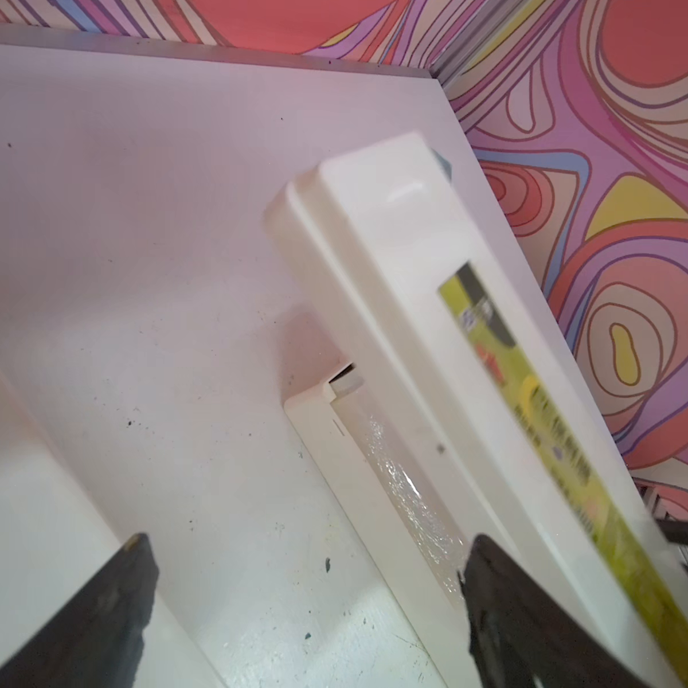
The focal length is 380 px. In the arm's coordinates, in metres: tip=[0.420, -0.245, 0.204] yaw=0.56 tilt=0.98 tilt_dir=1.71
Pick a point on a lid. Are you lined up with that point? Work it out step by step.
Lid: pixel (378, 250)
Going straight down, the gripper lands at: (150, 526)
Error right in the image ≈ 0.022 m
Error up in the image ≈ 0.086 m
Image right, in the arm's axes = (cos(yaw), sin(yaw)) = (cos(0.56), sin(0.56)) = (0.847, 0.531)
Image up, in the arm's axes = (-sin(yaw), cos(yaw)) = (-0.531, 0.847)
Move = error right × image right + error up × image up = 0.022 × (0.847, 0.531) + 0.086 × (-0.531, 0.847) = (-0.027, 0.085) m
Goal = tip + move = (0.420, -0.245) + (-0.027, 0.085) = (0.393, -0.160) m
Distance to move = √((-0.027)² + 0.085²) = 0.089 m
Lined up (within 0.02 m)? 0.089 ≥ 0.02, so no
